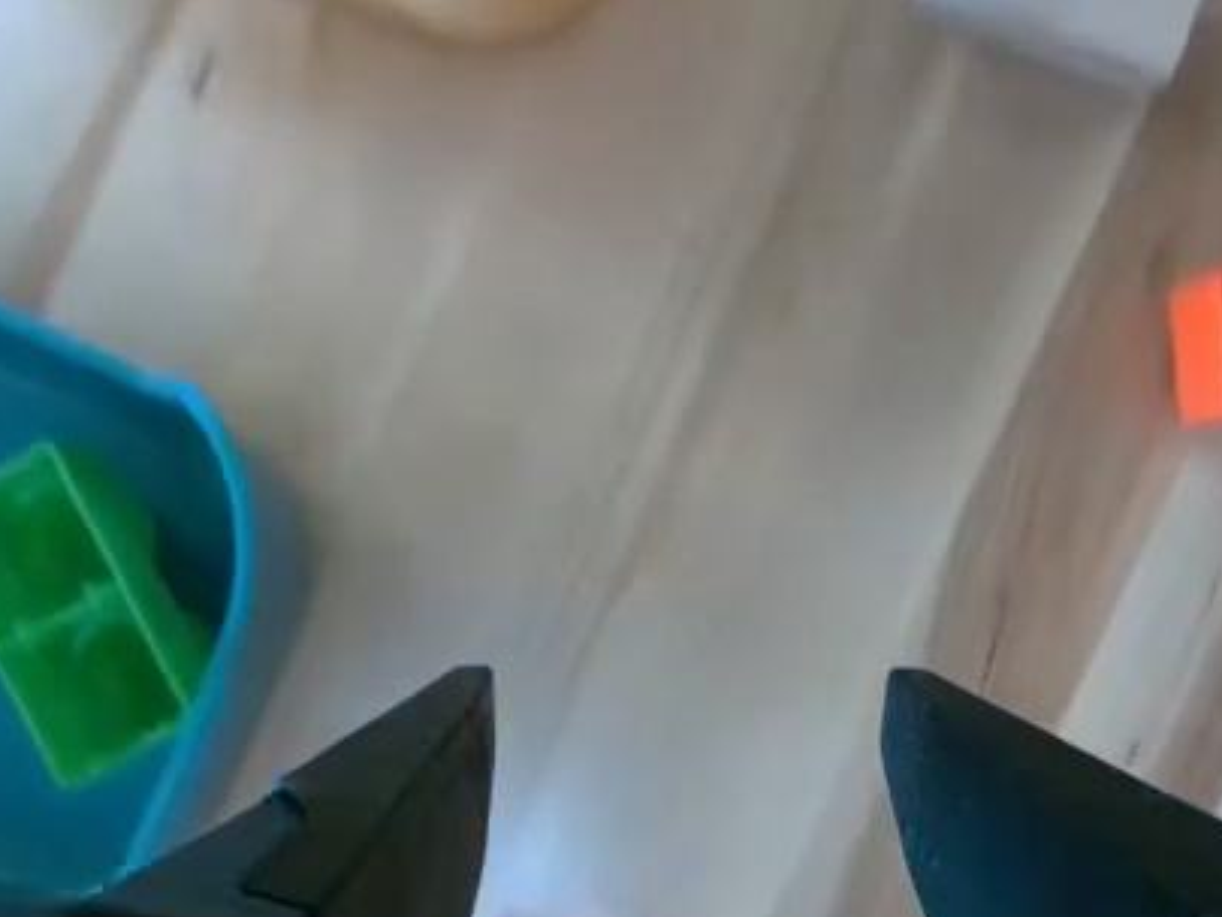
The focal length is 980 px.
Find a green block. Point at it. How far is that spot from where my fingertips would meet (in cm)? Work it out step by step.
Where the fingertips would meet: at (707, 719), depth: about 11.0 cm
Green block: at (37, 535), depth: about 20.3 cm
Forward = object depth - fingertip depth = 20.3 - 11.0 = 9.3 cm
Right of the fingertips: about -13.1 cm
Down from the fingertips: about -2.2 cm
Total distance = sqrt(forward^2 + right^2 + down^2) = sqrt(9.3^2 + (-13.1)^2 + (-2.2)^2) = 16.2 cm
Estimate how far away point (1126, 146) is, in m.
0.233
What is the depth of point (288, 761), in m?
0.234
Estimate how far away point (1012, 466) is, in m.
0.233
